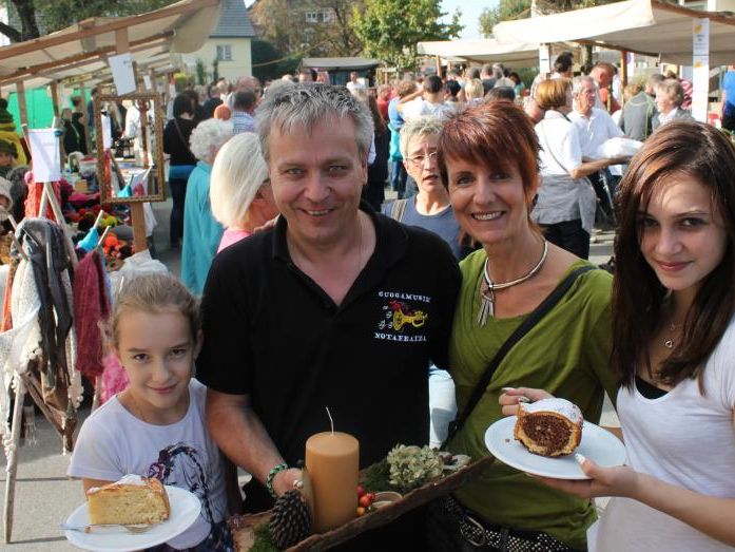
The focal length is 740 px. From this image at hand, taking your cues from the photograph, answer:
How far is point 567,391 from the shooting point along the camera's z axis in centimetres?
202

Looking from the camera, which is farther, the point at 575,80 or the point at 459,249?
the point at 575,80

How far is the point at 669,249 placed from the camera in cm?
170

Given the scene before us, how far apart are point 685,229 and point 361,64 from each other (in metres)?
57.0

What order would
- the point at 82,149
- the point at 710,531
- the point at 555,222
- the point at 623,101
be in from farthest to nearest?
the point at 82,149
the point at 623,101
the point at 555,222
the point at 710,531

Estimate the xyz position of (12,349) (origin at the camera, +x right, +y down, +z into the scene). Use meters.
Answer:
(-1.94, 0.40, 4.05)

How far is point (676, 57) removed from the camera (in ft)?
41.3

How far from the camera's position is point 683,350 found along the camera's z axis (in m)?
1.70

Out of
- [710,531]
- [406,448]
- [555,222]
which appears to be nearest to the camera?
[710,531]

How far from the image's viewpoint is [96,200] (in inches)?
327

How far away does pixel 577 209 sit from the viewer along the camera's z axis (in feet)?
21.6

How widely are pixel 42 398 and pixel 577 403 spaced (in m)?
3.36

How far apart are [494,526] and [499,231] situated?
819 mm

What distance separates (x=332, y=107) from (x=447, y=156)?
15.9 inches

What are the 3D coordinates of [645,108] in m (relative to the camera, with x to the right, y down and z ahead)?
(4.00, -2.41, 10.67)

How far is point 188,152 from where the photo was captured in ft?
36.4

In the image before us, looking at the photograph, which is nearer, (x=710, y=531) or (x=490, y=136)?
(x=710, y=531)

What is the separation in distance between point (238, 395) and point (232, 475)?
1.52 ft

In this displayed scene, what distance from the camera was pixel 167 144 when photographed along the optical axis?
36.2 feet

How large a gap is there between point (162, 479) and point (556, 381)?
48.1 inches

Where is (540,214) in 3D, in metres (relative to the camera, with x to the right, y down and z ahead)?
(1.54, -0.55, 6.62)

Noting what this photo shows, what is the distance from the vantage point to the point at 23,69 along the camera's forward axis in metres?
11.1

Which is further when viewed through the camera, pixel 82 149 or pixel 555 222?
pixel 82 149
